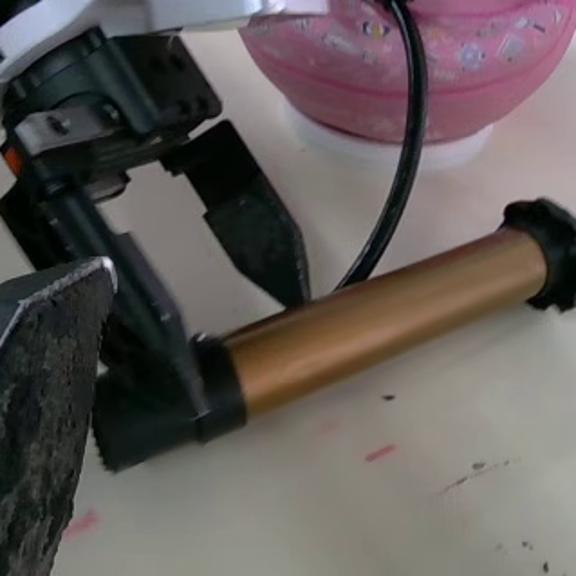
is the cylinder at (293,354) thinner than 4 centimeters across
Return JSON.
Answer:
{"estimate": true}
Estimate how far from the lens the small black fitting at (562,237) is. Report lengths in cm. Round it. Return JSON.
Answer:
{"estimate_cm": 27}
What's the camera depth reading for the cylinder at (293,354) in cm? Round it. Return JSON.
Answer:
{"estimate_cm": 23}
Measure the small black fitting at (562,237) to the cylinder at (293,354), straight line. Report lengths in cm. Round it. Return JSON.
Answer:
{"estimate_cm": 12}
